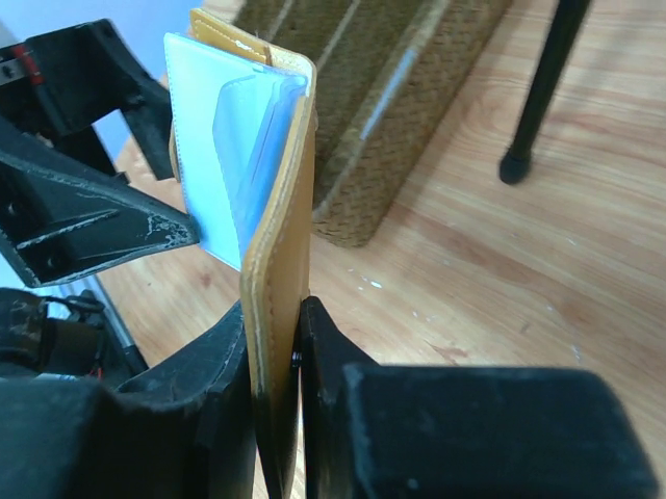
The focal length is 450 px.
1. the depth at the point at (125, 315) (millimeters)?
518 mm
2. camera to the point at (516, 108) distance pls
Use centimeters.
31 cm
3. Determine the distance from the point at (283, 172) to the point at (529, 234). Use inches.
9 in
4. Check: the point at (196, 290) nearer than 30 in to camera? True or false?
true
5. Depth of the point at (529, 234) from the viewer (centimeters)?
28 cm
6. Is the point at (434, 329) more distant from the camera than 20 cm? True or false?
true
